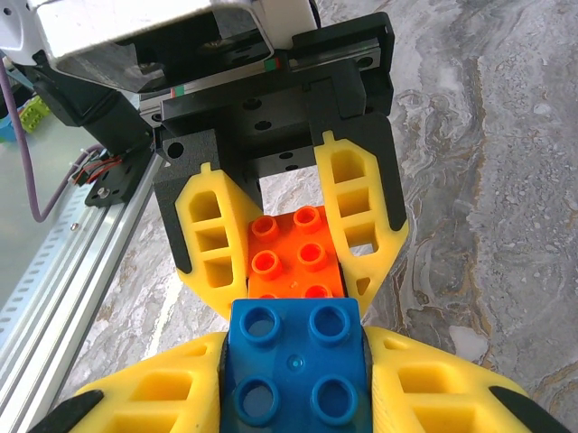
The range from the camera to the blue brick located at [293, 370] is 7.7 centimeters.
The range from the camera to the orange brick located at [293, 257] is 12.3 centimeters.
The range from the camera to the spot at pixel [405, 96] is 31.3 centimeters.
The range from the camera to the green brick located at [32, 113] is 71.1 centimeters.
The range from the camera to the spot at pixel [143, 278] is 31.2 centimeters.
